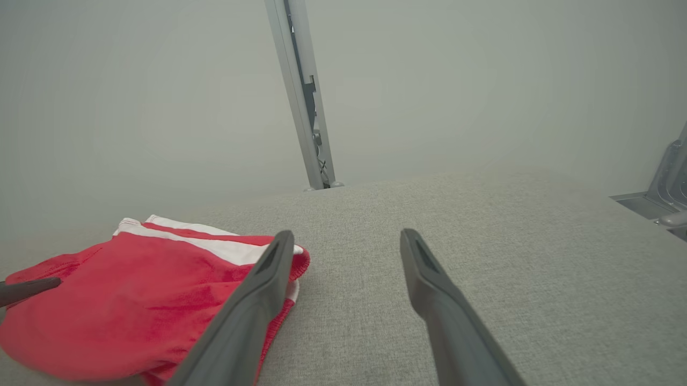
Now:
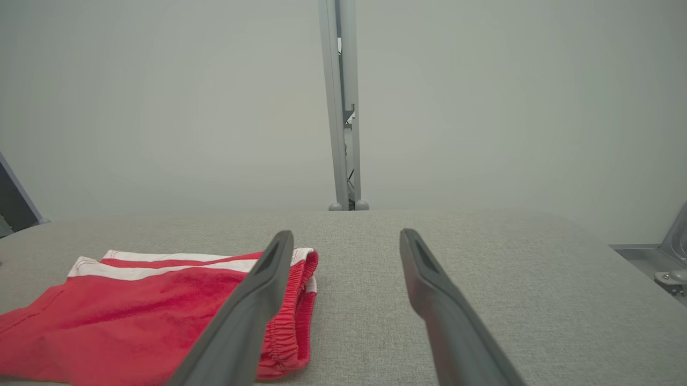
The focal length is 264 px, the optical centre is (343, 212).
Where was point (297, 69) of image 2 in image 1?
[244, 42]
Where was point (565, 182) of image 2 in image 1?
[545, 136]
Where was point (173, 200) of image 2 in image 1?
[133, 205]
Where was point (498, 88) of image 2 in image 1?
[465, 40]
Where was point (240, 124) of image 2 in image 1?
[191, 112]
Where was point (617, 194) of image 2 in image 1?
[598, 143]
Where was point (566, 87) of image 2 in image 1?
[536, 33]
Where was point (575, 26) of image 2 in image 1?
out of view
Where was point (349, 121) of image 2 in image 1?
[310, 95]
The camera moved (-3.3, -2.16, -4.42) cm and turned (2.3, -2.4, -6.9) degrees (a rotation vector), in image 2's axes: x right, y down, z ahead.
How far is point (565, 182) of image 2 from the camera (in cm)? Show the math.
Same point in image 1: (545, 136)
Lens distortion: small
Corrected for the turn = (545, 136) rotated by (-2.3, 2.4, 6.9) degrees = (569, 171)
Shift in y = 171 - 182 = -11 px
Pixels from centre = 171 - 212 = -41 px
Depth = (focal length * move down - pixels from centre * move ahead) / shift = (264 * (-2.16) - (-41) * (-4.42)) / (-11) = (-570.24 - 181.22) / (-11) = -751.46 / (-11) = 68.3 cm
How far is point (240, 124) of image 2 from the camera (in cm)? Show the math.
Same point in image 1: (191, 112)
Lens distortion: small
Corrected for the turn = (191, 112) rotated by (-2.3, 2.4, 6.9) degrees = (219, 110)
Shift in x = 219 - 240 = -21 px
Pixels from centre = 219 - 343 = -124 px
Depth = (focal length * move right - pixels from centre * move ahead) / shift = (264 * (-3.3) - (-124) * (-4.42)) / (-21) = (-871.2 - 548.08) / (-21) = -1419.28 / (-21) = 67.6 cm
